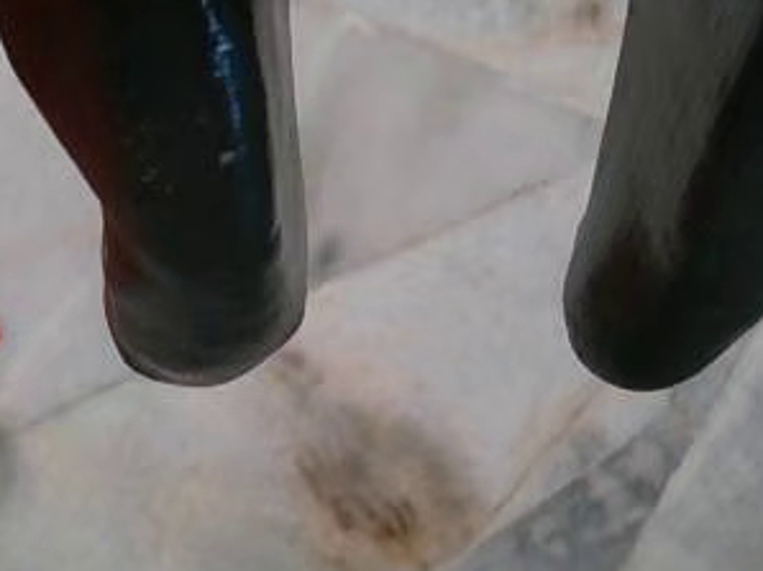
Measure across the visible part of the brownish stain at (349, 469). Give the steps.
True size ≈ 9.3 cm
Edges: (308, 496), (418, 425)
Size in the image = √((418 − 308)² + (496 − 425)²) = 131 px
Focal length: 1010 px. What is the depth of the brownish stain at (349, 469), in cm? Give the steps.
Distance from the camera = focal length × true size ÷ size in the image = 1010 × 9.3 ÷ 131 = 71.7 cm
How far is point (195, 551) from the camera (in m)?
0.696
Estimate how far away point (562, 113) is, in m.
0.665
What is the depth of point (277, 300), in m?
0.085
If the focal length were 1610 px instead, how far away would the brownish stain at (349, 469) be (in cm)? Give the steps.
Distance from the camera = focal length × true size ÷ size in the image = 1610 × 9.3 ÷ 131 = 114.3 cm
